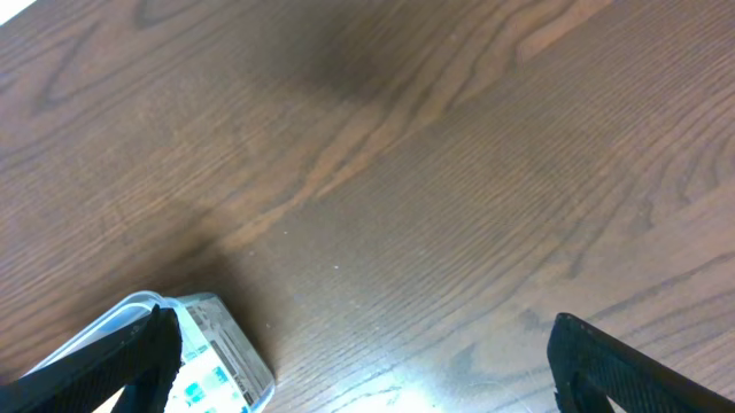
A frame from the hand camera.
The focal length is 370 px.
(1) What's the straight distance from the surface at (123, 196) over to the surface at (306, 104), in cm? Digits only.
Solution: 20.1
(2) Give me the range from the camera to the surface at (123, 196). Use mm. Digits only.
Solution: 363
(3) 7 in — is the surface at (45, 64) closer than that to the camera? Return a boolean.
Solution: False
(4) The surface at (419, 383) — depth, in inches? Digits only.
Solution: 12.5
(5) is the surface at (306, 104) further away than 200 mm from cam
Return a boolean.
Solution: True
